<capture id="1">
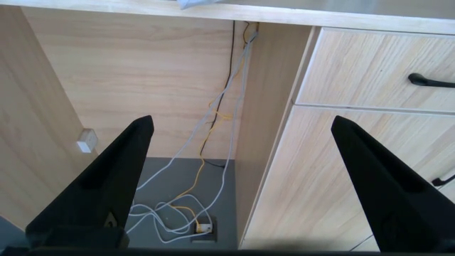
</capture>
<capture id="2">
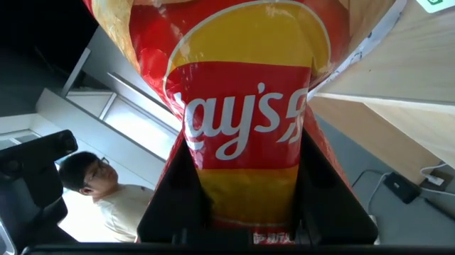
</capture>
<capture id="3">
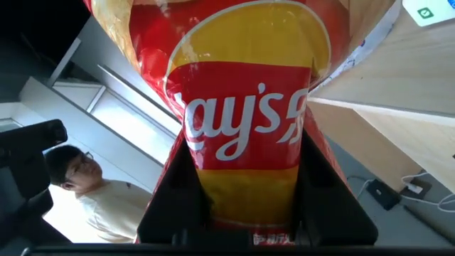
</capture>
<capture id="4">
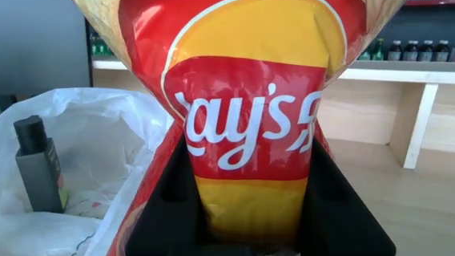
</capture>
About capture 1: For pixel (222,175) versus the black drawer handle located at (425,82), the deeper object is pixel (222,175).
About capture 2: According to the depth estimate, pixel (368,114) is 1.177 m from the camera.
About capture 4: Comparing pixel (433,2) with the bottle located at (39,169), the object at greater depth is pixel (433,2).
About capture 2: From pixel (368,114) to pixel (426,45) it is 0.977 m.
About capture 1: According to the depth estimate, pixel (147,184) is 1.218 m from the camera.
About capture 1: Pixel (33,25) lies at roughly 0.809 m from the camera.
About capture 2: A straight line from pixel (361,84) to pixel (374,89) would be 0.052 m long.
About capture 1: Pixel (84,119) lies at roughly 1.126 m from the camera.
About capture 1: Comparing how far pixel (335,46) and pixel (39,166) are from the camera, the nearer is pixel (335,46).
